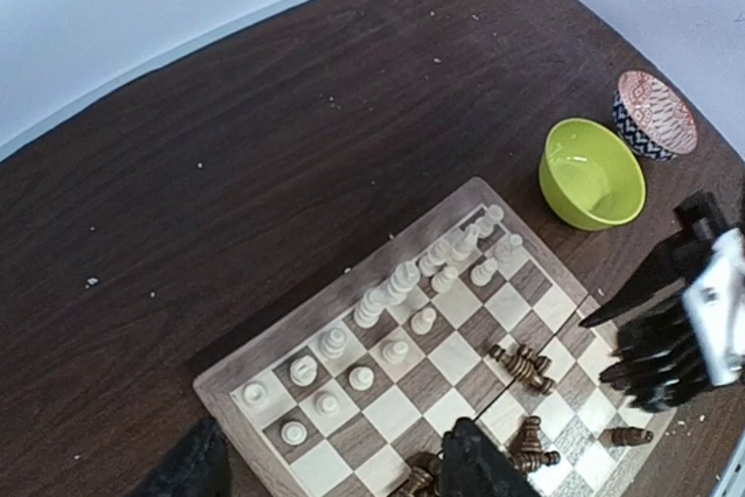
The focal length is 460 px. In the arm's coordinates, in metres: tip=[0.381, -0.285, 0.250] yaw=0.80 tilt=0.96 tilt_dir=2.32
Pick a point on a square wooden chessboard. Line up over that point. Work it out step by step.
Square wooden chessboard: pixel (344, 473)
Where the gripper would land: (311, 445)
Error right in the image: about 0.022 m
Error up in the image: about -0.019 m
Image right, in the arm's axes = (cos(yaw), sin(yaw)) = (cos(0.80), sin(0.80)) = (0.697, 0.717)
Image up, in the arm's axes = (-sin(yaw), cos(yaw)) = (-0.717, 0.697)
Move = error right * image right + error up * image up = 0.022 * (0.697, 0.717) + (-0.019) * (-0.717, 0.697) = (0.029, 0.003) m
New position = tip + move = (0.381, -0.285) + (0.029, 0.003) = (0.410, -0.282) m
Distance to move = sqrt(0.029^2 + 0.003^2) = 0.029 m
Lined up to begin with (within 0.02 m)? 0.029 >= 0.02, so no
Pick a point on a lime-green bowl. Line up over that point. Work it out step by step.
Lime-green bowl: pixel (594, 186)
Where the gripper would land: (311, 445)
Error right in the image: about 0.277 m
Error up in the image: about 0.224 m
Image right, in the arm's axes = (cos(yaw), sin(yaw)) = (cos(0.80), sin(0.80)) = (0.697, 0.717)
Image up, in the arm's axes = (-sin(yaw), cos(yaw)) = (-0.717, 0.697)
Move = error right * image right + error up * image up = 0.277 * (0.697, 0.717) + 0.224 * (-0.717, 0.697) = (0.032, 0.355) m
New position = tip + move = (0.381, -0.285) + (0.032, 0.355) = (0.413, 0.070) m
Distance to move = sqrt(0.032^2 + 0.355^2) = 0.356 m
Lined up to begin with (within 0.02 m)? 0.356 >= 0.02, so no
